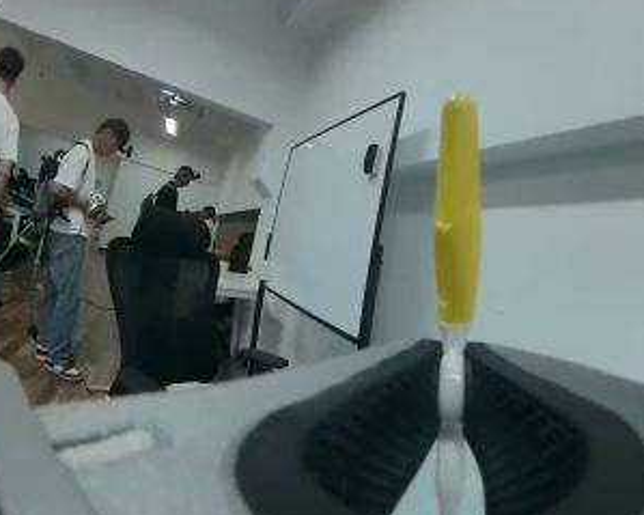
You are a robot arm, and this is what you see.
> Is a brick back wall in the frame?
no
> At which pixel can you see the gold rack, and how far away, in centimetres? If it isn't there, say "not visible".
not visible
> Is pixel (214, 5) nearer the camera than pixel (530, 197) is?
no
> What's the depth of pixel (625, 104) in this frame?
About 49 centimetres.
